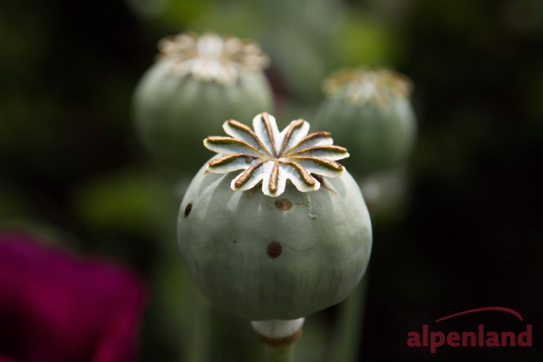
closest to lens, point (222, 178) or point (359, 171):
point (222, 178)
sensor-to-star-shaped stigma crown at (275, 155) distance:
23cm
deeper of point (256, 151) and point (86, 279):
point (86, 279)
